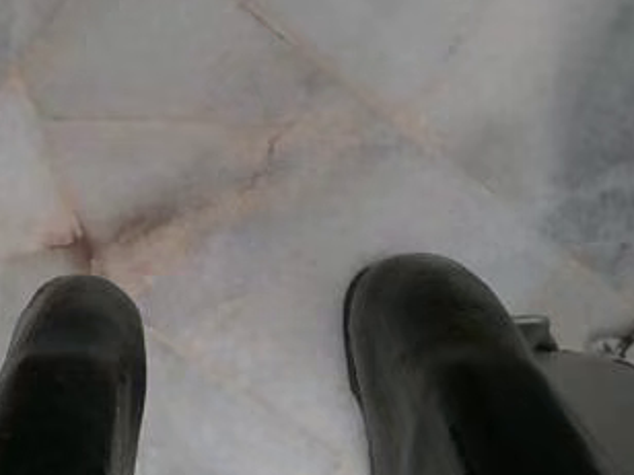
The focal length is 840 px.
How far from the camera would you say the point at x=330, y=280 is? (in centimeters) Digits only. 64.1
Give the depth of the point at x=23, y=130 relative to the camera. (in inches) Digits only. 24.2
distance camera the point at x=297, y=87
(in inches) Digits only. 25.0
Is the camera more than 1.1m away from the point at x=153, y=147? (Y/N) N.
